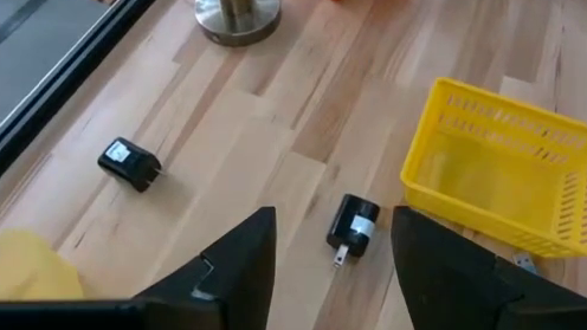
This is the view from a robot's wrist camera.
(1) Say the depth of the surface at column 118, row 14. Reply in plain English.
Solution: The camera is 17.7 in from the surface at column 118, row 14.
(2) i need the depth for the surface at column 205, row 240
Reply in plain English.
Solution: I'd say 13.2 in.
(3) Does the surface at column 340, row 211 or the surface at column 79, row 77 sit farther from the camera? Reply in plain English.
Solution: Farther: the surface at column 79, row 77
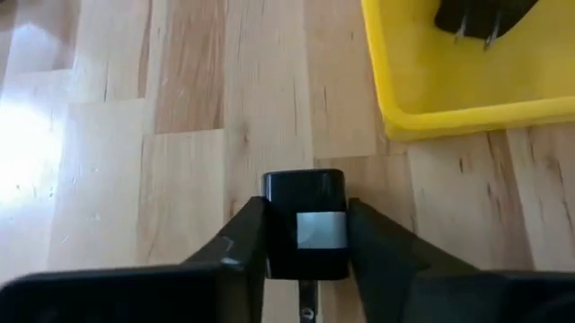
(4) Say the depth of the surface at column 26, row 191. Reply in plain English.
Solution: The camera is 6.1 in from the surface at column 26, row 191.
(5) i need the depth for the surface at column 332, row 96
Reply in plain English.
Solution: I'd say 5.8 in.
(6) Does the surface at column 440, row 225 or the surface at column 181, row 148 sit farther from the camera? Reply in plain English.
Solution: Farther: the surface at column 181, row 148
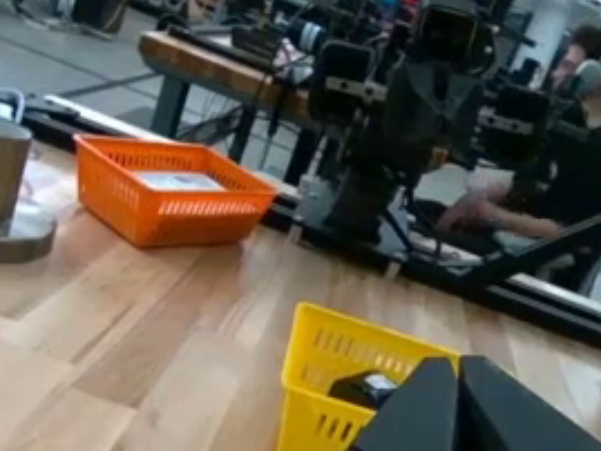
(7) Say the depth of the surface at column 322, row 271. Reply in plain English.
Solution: The camera is 28.4 in from the surface at column 322, row 271.
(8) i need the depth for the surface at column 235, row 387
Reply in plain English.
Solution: I'd say 18.5 in.
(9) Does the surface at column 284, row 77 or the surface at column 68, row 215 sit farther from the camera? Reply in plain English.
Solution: Farther: the surface at column 284, row 77
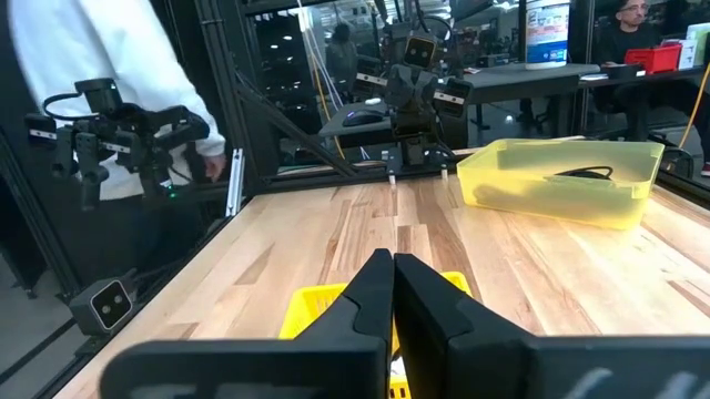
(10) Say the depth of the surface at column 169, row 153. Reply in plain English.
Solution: The camera is 33.9 in from the surface at column 169, row 153.
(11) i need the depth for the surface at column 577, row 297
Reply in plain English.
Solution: I'd say 14.2 in.
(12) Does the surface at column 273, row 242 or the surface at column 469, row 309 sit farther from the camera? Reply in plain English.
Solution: Farther: the surface at column 273, row 242
